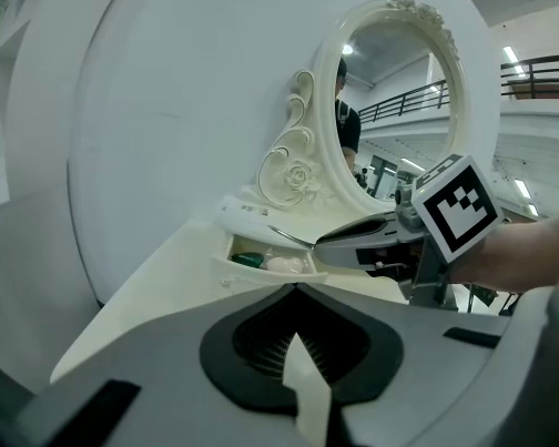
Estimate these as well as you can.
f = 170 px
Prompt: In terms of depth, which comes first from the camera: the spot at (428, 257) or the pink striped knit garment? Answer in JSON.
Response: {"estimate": null}

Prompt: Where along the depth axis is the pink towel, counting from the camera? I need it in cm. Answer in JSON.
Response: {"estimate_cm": null}

Prompt: Find the open drawer. Give the pixel, then the depth in cm. Answer in JSON.
Response: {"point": [272, 273], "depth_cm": 22.8}

